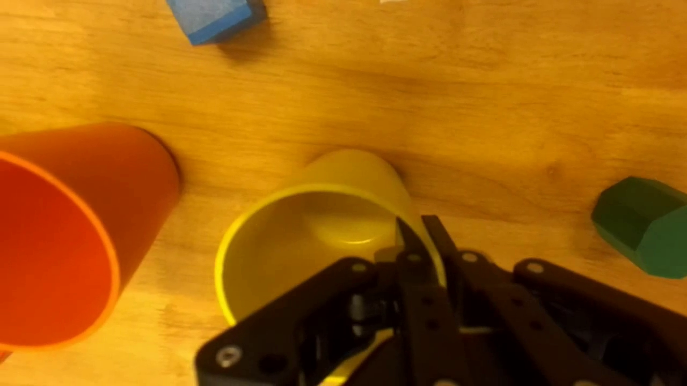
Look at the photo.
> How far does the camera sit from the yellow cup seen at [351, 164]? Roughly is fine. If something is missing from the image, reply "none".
about 6 inches
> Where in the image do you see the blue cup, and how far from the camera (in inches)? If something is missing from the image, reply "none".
none
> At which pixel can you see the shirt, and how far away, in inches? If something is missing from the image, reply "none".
none
